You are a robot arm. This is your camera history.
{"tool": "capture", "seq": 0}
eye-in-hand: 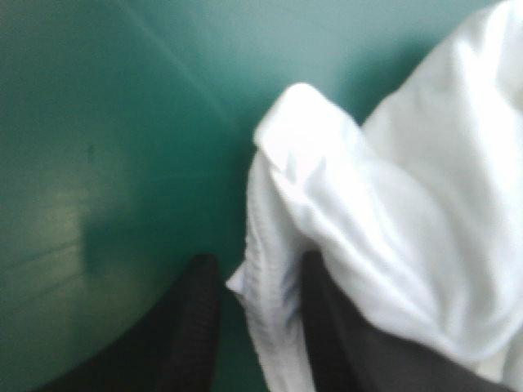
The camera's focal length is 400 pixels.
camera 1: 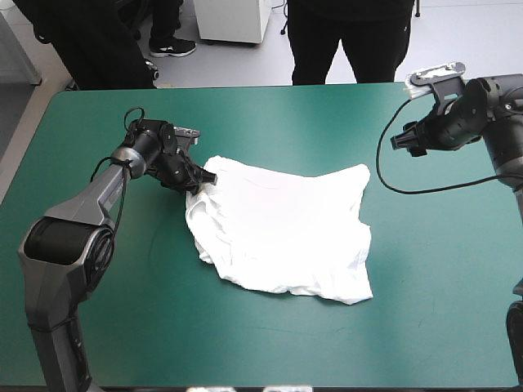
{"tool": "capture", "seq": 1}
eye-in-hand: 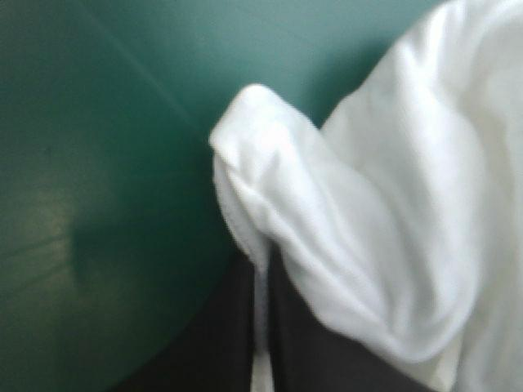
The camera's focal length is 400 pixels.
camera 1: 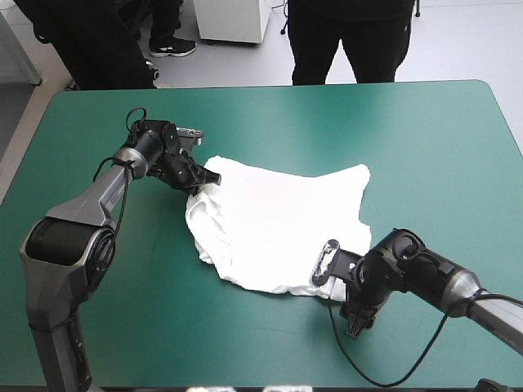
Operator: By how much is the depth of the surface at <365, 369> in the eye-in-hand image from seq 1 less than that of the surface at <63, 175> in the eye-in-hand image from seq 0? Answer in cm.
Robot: 4.5cm
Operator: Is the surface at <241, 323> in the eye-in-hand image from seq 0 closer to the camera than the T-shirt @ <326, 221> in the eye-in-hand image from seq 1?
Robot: no
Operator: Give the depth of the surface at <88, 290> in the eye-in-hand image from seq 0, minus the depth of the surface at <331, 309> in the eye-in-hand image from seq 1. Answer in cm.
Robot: 2.4cm
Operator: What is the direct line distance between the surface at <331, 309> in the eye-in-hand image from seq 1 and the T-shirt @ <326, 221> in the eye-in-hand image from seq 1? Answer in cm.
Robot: 2.0cm
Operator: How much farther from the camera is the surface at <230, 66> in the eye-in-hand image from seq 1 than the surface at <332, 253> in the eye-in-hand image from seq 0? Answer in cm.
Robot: 2.0cm
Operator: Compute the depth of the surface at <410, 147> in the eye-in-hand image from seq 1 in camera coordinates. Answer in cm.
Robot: 9.8cm
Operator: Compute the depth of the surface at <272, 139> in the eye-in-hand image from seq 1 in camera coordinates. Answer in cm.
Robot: 9.9cm
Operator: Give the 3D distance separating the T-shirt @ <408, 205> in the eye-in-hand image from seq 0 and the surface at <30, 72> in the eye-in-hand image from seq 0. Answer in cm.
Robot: 9.7cm
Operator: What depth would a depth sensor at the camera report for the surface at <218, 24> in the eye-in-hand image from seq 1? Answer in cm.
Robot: 10.4cm
